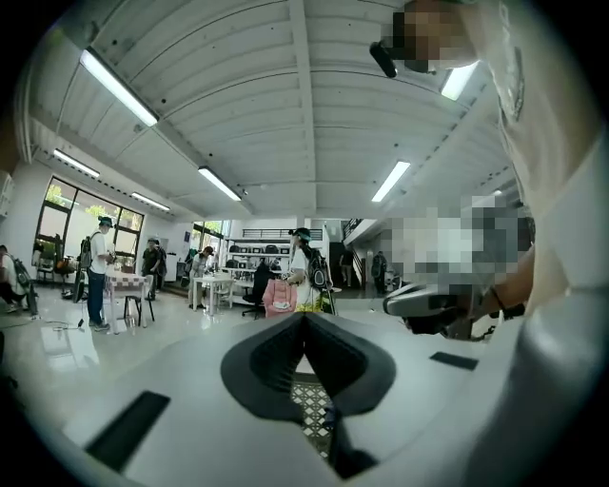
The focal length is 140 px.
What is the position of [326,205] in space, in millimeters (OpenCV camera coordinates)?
(627, -1071, 4017)

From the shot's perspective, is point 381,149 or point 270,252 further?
point 270,252

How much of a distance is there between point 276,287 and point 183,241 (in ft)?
16.204

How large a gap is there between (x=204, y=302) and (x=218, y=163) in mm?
3525

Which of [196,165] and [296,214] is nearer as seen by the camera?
[196,165]

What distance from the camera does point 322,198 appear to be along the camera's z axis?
3.597 metres

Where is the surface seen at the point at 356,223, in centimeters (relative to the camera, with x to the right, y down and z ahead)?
(185.2, -72.7, 498.4)

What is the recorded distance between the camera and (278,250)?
3.763 metres

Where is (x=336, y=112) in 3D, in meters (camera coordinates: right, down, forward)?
(0.382, -1.593, 1.371)

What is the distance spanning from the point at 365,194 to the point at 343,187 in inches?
26.56

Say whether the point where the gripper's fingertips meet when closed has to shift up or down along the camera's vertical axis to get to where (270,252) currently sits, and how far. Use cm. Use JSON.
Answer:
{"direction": "down", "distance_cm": 19.8}

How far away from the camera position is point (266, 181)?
2.897 m

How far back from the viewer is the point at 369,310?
136.92 inches

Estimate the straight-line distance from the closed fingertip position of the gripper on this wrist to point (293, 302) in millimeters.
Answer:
2483

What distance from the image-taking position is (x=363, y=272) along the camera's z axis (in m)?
4.708

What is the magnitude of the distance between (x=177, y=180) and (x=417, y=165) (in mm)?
5022

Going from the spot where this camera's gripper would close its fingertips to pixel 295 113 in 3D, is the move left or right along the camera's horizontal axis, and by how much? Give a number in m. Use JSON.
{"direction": "left", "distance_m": 0.126}

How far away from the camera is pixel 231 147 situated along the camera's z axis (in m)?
1.914

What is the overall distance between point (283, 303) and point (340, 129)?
2.843 metres

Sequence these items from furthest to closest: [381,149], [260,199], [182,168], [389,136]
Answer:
1. [260,199]
2. [182,168]
3. [381,149]
4. [389,136]

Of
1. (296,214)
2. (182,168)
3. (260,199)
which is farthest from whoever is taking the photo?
(296,214)

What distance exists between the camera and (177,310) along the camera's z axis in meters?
2.434

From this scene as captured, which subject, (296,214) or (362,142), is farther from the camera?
(296,214)

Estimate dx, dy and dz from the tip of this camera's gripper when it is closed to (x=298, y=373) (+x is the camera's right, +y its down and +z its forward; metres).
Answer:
(-0.037, 0.521, 0.393)

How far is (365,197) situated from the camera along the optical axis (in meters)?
3.426

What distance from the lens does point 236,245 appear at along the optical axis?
393.5 centimetres

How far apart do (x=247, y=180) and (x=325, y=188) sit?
5.702 feet
